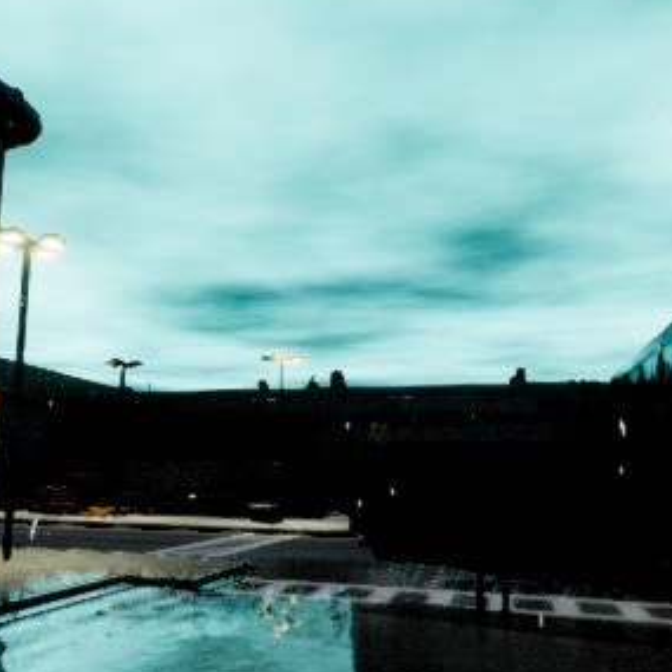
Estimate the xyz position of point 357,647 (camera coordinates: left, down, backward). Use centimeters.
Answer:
(-26, 530, -1290)

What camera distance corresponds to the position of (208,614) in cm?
1538

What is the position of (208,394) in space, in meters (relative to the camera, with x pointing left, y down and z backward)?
(12.65, 5.72, -71.04)

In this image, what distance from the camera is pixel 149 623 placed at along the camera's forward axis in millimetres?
14097

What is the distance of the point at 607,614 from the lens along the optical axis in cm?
1746

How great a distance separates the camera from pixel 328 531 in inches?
1522

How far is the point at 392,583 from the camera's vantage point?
21.3 meters

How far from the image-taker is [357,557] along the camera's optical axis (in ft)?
92.7

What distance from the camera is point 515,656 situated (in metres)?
12.8

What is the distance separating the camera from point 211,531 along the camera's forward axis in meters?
39.4

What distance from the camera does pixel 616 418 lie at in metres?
64.4
